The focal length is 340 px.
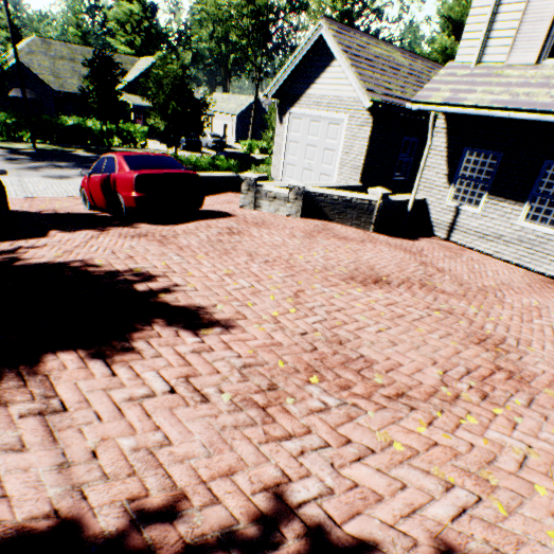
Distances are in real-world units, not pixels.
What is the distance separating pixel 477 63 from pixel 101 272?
10331 millimetres

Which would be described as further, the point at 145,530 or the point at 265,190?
the point at 265,190

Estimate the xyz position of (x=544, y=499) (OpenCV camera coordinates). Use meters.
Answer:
(2.24, 1.86, 2.67)

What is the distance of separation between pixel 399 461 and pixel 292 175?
14.0m

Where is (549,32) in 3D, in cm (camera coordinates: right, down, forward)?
(614, -549, 782)

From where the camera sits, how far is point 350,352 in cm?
412

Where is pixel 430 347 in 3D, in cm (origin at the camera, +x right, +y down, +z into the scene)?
(210, 97, 452)

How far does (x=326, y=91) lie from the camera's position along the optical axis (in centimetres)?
1305

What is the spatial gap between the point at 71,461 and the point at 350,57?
13.1 meters

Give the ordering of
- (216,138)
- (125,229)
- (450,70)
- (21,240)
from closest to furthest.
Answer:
(21,240)
(125,229)
(450,70)
(216,138)

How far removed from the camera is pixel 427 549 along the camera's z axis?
219 cm

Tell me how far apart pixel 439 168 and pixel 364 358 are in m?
8.34

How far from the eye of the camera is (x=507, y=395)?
3.87m

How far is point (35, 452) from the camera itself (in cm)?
253

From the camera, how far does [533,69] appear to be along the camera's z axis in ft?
26.2

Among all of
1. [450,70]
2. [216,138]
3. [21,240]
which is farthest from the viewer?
[216,138]

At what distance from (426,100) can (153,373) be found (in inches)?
371

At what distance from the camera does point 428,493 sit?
8.43 ft

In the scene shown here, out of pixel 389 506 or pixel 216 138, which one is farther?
pixel 216 138

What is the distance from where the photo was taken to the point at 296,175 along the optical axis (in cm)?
1520

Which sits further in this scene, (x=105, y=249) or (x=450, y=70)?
(x=450, y=70)

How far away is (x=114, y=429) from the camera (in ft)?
9.11

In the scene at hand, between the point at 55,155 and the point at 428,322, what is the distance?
25.9 metres
